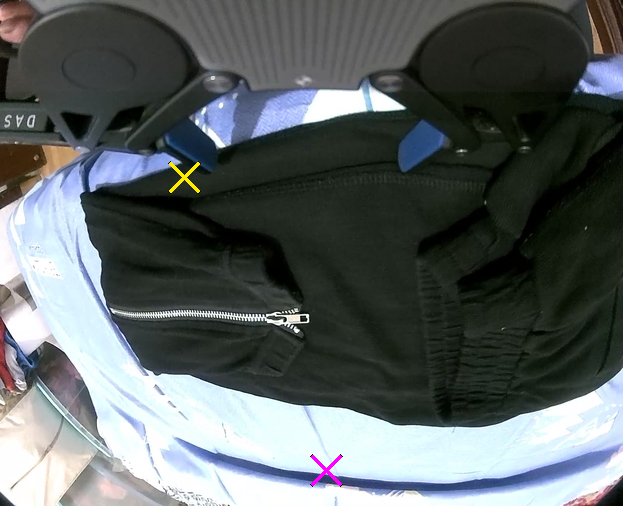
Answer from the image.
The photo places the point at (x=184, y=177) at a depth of 6.8 inches.
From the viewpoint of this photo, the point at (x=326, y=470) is 14.2 inches away.
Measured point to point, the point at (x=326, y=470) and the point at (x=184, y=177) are 18.6 inches apart.
